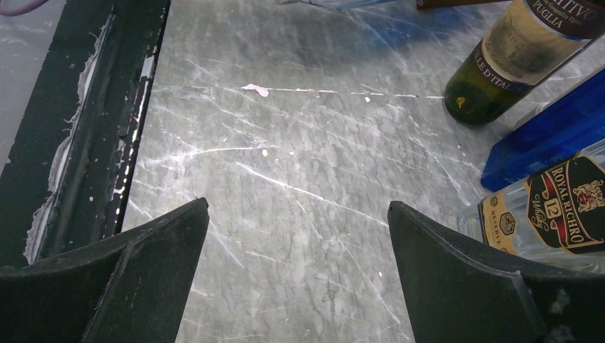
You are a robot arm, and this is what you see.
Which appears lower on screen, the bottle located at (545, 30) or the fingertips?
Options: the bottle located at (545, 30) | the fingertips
the fingertips

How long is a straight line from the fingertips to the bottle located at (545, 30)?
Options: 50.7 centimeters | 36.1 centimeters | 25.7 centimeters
25.7 centimeters

